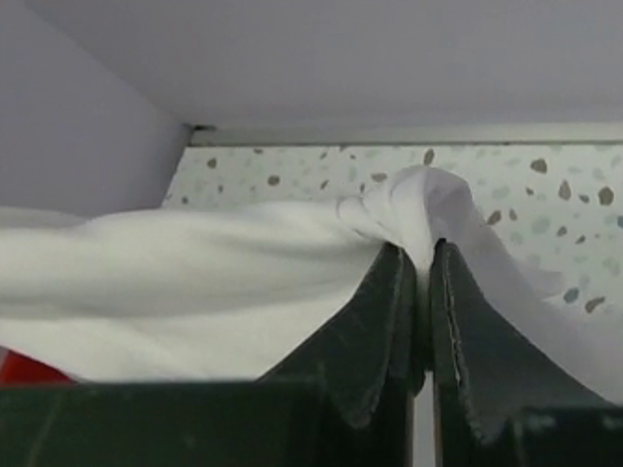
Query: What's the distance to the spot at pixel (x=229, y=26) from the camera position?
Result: 75.4 cm
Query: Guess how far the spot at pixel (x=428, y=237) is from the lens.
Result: 13.8 cm
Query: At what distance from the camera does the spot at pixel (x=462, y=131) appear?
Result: 76.8 cm
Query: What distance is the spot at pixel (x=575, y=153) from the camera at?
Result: 67.8 cm
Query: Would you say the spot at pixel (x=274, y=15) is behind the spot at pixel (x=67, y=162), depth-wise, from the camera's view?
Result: No
